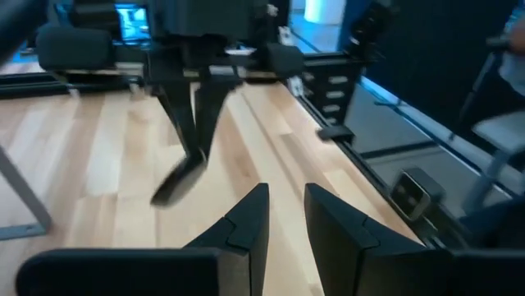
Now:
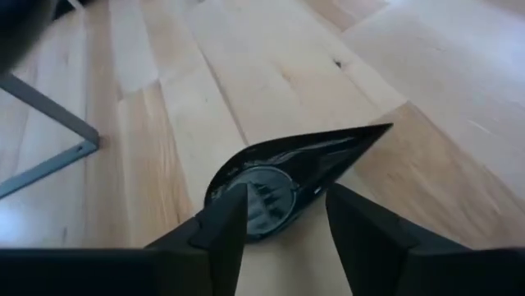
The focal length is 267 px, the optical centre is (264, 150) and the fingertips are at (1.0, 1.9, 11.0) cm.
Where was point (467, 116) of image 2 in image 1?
out of view
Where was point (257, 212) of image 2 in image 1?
out of view
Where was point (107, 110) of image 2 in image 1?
[67, 203]
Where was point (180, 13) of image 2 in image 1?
[153, 146]
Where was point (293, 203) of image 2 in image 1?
out of view
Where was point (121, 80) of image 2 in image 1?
[87, 182]
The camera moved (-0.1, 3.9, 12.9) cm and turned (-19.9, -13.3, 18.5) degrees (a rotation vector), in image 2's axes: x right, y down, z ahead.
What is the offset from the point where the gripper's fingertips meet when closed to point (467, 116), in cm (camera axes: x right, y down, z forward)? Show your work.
Match in image 1: out of view, so can't triangulate
Depth ≈ 12.8 cm
Right of the camera ≈ 9.9 cm
Down from the camera ≈ -1.7 cm
Offset = (right, down, depth) - fingertips = (9.9, -1.7, 12.8) - (1.0, 1.9, 11.0) = (8.9, -3.6, 1.8) cm
Between the fingers? no
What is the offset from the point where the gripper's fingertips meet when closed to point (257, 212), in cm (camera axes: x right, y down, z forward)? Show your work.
Match in image 1: out of view, so can't triangulate
Depth ≈ 12.8 cm
Right of the camera = (x - centre x) · depth / focal length = (257 - 264) · 12.8 / 267 = -0.3 cm
Down from the camera = (y - centre y) · depth / focal length = (212 - 150) · 12.8 / 267 = 3.0 cm
Offset = (right, down, depth) - fingertips = (-0.3, 3.0, 12.8) - (1.0, 1.9, 11.0) = (-1.3, 1.1, 1.8) cm
Between the fingers? maybe
